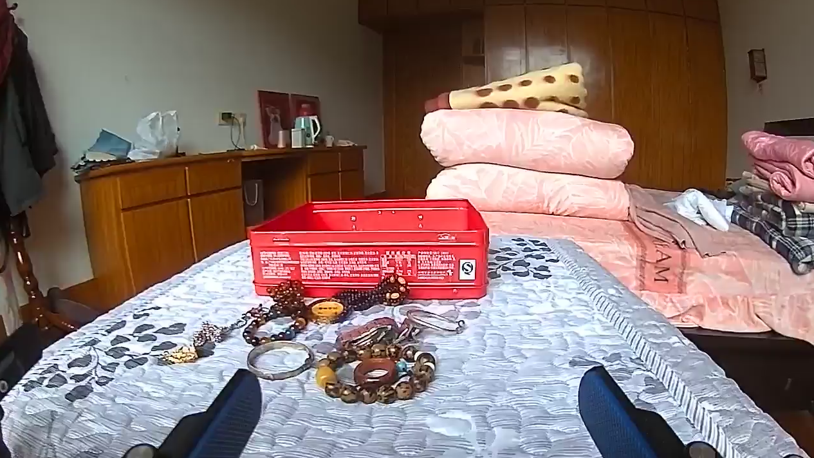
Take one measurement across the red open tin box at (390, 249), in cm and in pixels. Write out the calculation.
Physical size ≈ 23.9 cm
Endpoints: (250, 249), (487, 249)
Size in pixels = 487 − 250 = 237 px
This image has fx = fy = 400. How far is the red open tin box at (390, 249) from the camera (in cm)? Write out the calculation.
Depth = focal length × physical size ÷ size in pixels = 400 × 23.9 ÷ 237 = 40.3 cm
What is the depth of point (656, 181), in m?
3.10
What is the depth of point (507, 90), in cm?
114.1
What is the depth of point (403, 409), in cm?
21.8
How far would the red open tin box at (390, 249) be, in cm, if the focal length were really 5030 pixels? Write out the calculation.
Depth = focal length × physical size ÷ size in pixels = 5030 × 23.9 ÷ 237 = 507.2 cm
